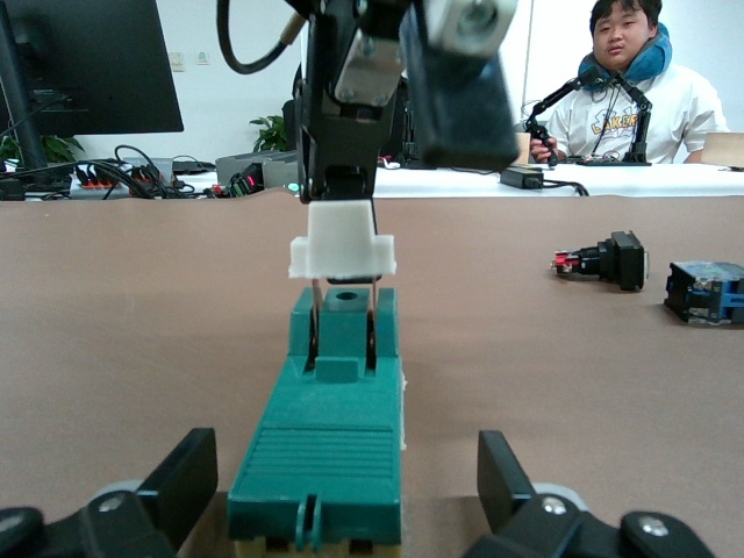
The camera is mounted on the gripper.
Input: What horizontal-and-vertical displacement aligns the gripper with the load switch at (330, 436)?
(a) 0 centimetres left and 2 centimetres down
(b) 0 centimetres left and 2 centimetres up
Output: b
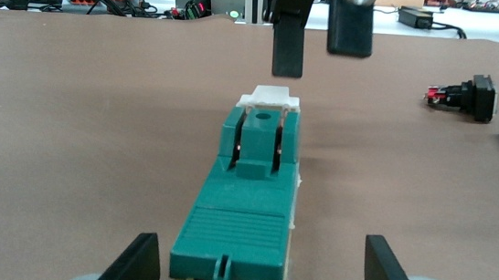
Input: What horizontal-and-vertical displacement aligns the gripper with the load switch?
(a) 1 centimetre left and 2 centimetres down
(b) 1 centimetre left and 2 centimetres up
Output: b
